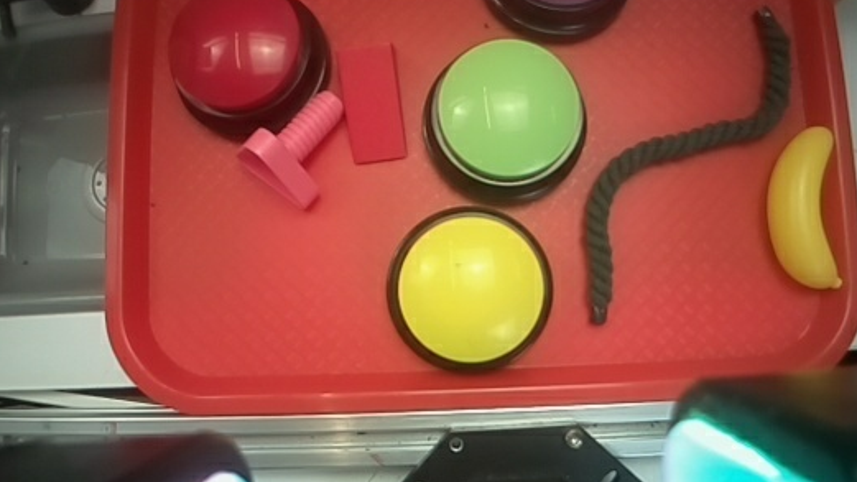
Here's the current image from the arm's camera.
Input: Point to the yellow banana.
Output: (805, 208)
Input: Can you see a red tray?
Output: Yes.
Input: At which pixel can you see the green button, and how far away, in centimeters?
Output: (512, 112), 27.2 centimeters
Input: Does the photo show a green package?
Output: No.
